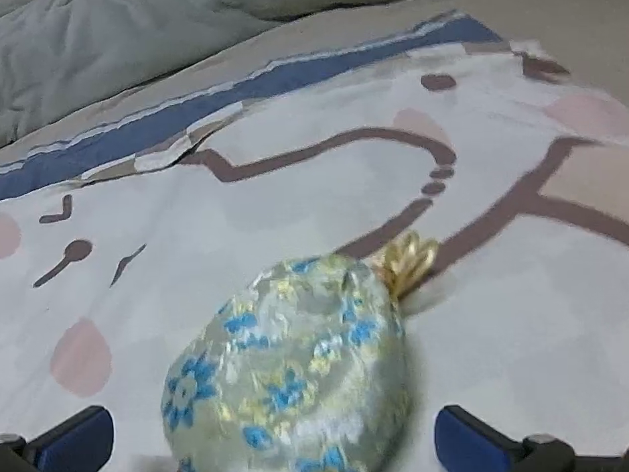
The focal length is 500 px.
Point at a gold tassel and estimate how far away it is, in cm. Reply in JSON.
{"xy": [402, 264], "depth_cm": 17.8}
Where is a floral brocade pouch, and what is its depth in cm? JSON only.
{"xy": [287, 403], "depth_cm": 14.4}
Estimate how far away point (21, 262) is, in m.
0.263
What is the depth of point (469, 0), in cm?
44.6
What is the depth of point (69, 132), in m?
0.403
